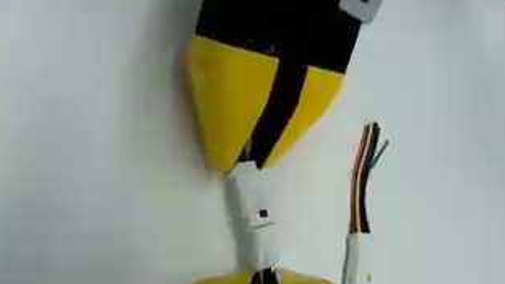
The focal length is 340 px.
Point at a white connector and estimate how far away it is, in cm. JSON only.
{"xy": [249, 193], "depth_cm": 14.3}
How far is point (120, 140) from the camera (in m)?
0.133
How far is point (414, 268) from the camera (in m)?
0.165
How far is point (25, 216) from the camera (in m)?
0.105
